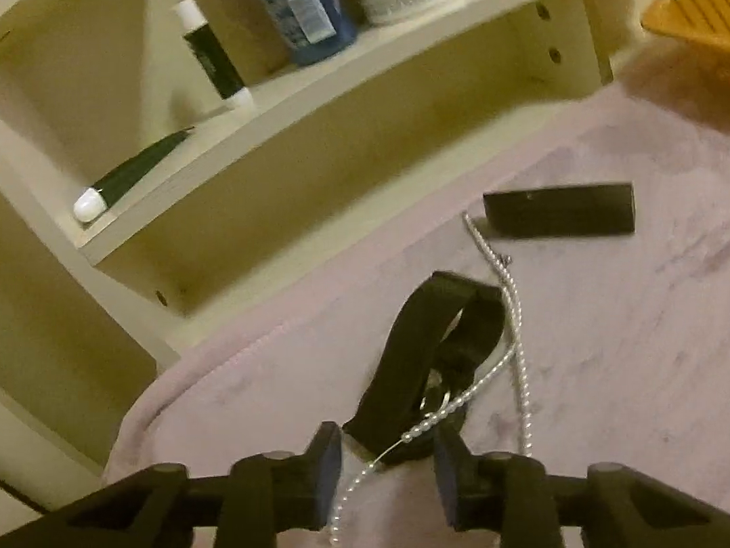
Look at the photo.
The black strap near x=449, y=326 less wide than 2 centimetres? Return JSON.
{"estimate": false}
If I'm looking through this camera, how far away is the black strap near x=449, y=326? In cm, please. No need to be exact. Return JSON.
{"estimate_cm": 18}
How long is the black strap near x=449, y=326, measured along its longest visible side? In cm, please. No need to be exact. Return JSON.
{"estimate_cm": 7}
